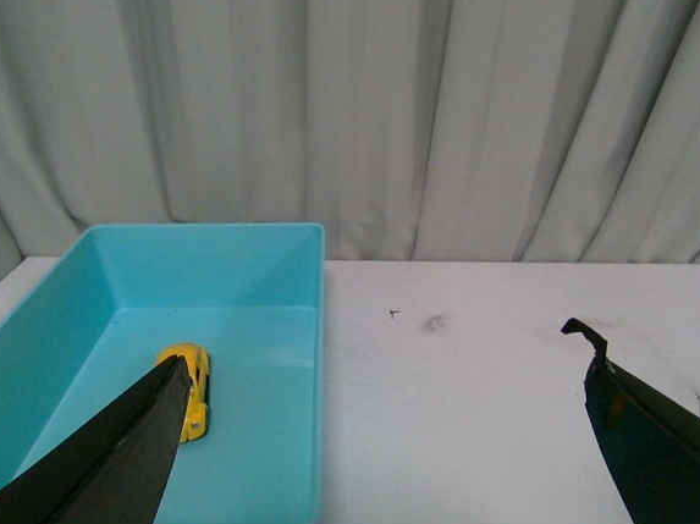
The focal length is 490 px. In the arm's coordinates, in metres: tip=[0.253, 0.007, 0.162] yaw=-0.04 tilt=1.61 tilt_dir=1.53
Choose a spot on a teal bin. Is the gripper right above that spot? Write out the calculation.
Teal bin: pixel (319, 360)
Going straight down, the gripper lands: below the picture
Error right in the picture ≈ -0.015 m
Error up in the picture ≈ 0.187 m
Picture right, in the arm's axes = (cos(yaw), sin(yaw)) = (cos(-0.04), sin(-0.04)) = (0.999, -0.040)
Picture up, in the arm's axes = (-sin(yaw), cos(yaw)) = (0.040, 0.999)
Move = error right × picture right + error up × picture up = -0.015 × (0.999, -0.040) + 0.187 × (0.040, 0.999) = (-0.008, 0.187) m
New position = tip + move = (0.253, 0.007) + (-0.008, 0.187) = (0.245, 0.194) m
Distance to move = √((-0.008)² + 0.187²) = 0.187 m
Lined up (within 0.02 m)? 0.187 ≥ 0.02, so no
